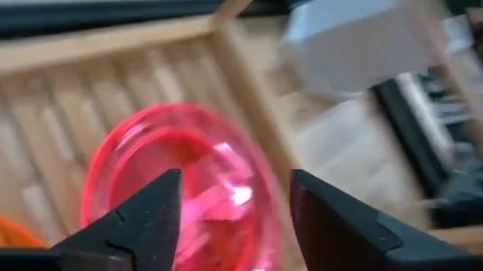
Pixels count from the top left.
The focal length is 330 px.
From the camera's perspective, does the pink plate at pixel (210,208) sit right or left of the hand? left
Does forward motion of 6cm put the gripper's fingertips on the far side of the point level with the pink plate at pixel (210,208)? no
